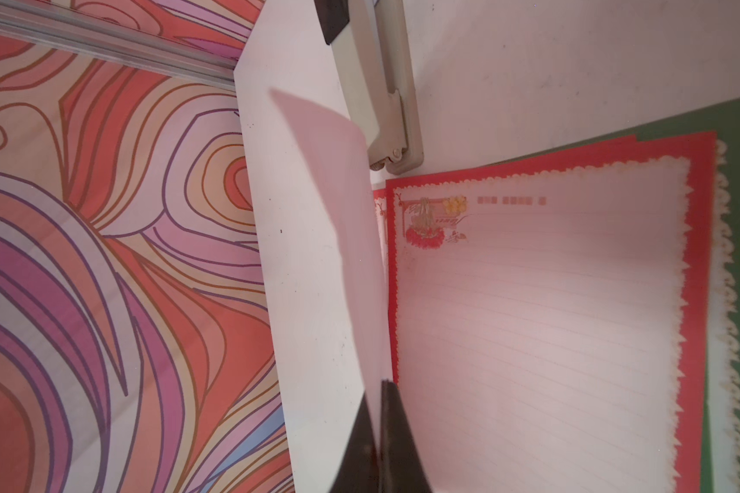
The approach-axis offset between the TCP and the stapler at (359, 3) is 18 centimeters.
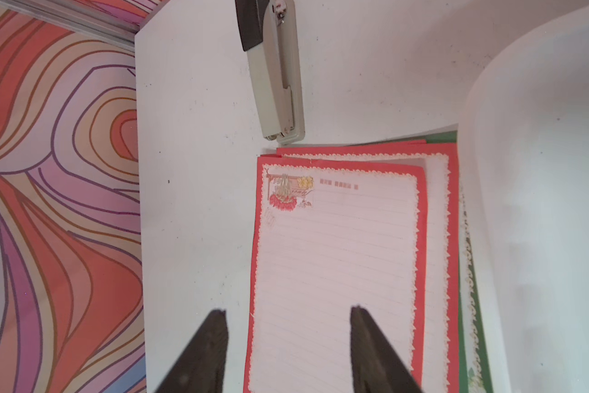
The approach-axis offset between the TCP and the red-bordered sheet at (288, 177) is 21 centimeters.
